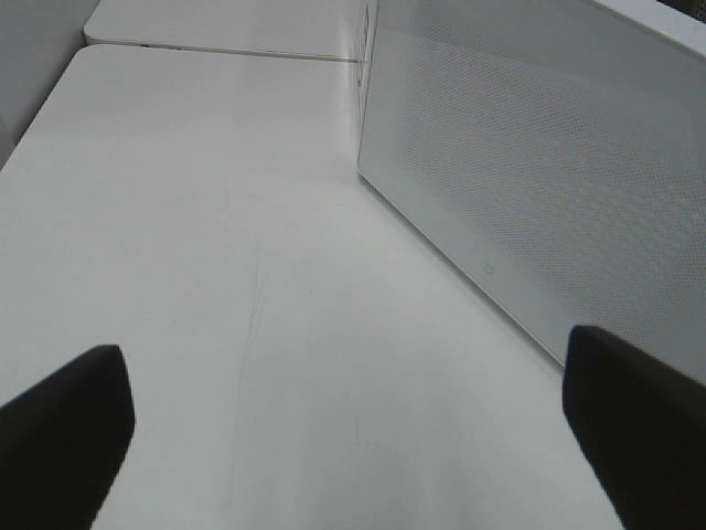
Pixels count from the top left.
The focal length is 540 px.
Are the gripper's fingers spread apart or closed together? The fingers are spread apart.
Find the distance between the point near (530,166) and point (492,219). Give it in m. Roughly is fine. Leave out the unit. 0.06
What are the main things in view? White surface, grey dotted panel, two dark gripper fingers
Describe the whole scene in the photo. A plain, pale surface with a few faint scuff marks fills most of the view. A grey panel with a fine dotted texture stands along the right side, and a pale raised edge runs across the back. Two dark gripper fingers reach in from the lower left and lower right.
